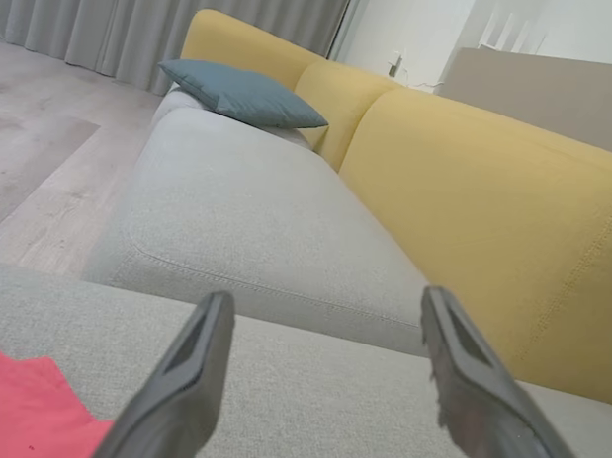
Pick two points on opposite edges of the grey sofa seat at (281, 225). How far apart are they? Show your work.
Physical size ≈ 52.7 cm
Edge pixels: (126, 191), (405, 253)
Size in the image = √((405 - 126)² + (253 - 191)²) = 286 px
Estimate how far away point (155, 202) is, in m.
0.711
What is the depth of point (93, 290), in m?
0.422
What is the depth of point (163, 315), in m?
0.424
